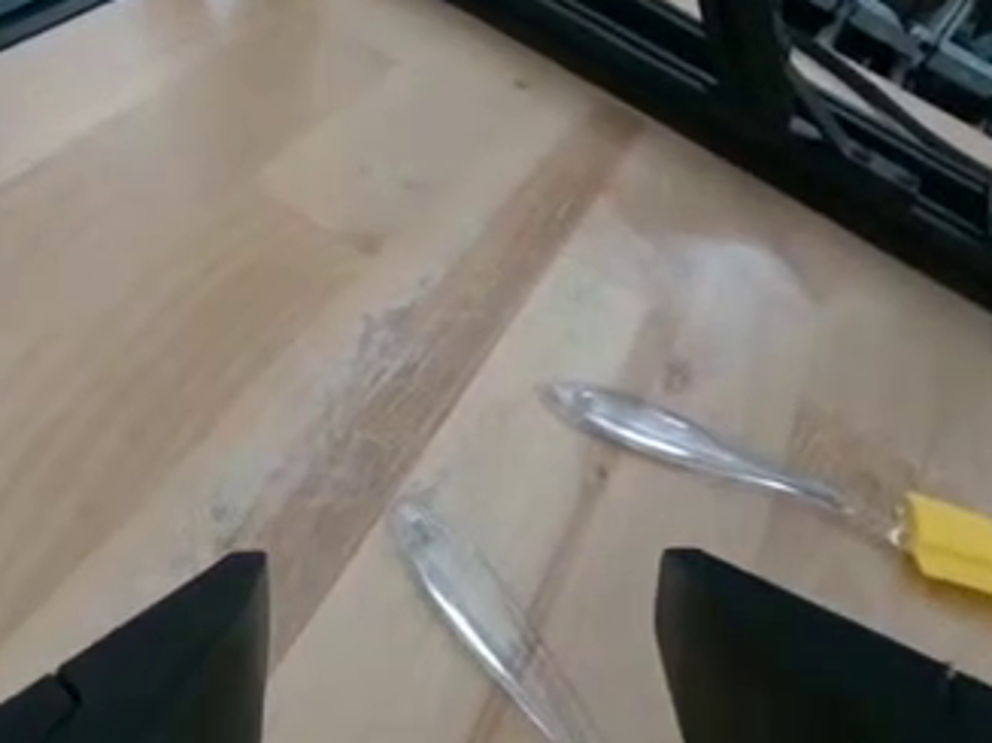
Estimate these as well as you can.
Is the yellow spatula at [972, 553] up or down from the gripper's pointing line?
down
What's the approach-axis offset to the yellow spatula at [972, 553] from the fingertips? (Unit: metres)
0.16 metres
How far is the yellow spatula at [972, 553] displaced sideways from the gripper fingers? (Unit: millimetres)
right by 170 millimetres
